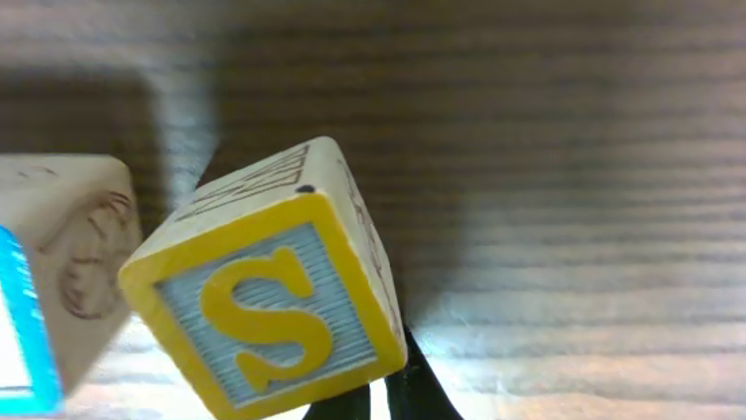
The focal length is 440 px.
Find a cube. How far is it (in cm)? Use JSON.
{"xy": [37, 215], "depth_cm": 5.8}
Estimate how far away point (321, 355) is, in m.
0.06
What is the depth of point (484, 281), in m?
0.09
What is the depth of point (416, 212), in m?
0.09
